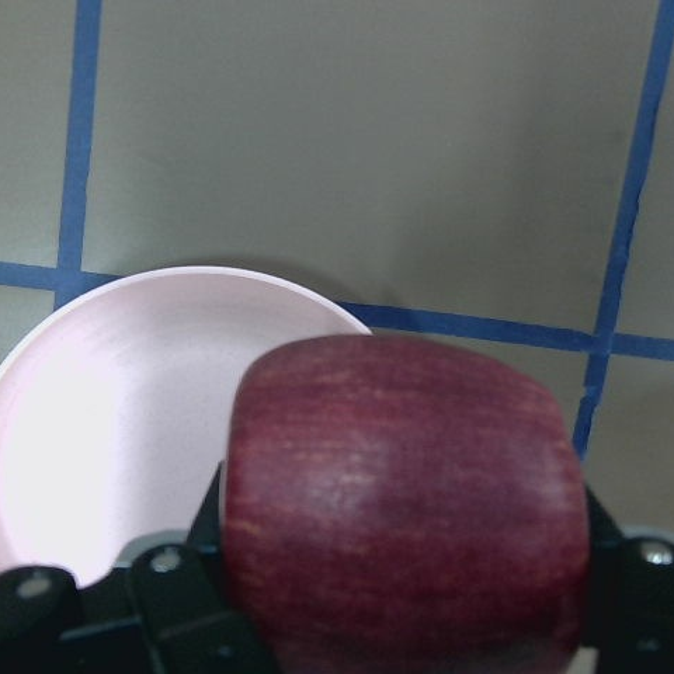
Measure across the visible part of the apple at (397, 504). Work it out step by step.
True size ≈ 6.7 cm
Edge pixels: (222, 504), (584, 504)
Size in the image = 584 - 222 = 362 px
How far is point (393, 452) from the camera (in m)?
0.116
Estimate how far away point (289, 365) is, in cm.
13.3
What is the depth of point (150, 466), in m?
0.289
